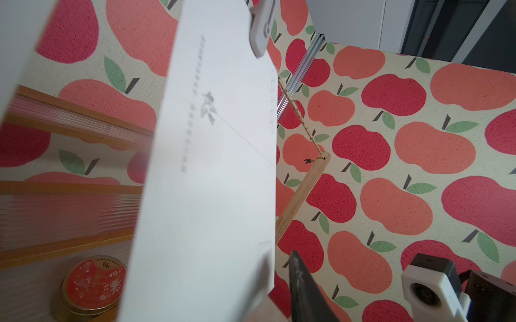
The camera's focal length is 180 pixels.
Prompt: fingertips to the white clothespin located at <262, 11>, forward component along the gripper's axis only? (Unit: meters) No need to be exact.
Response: 0.07 m.

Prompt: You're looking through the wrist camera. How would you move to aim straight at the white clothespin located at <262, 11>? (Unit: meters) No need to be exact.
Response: Right by 0.00 m / up by 0.11 m.

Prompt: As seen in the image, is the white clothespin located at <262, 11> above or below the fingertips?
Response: Above.

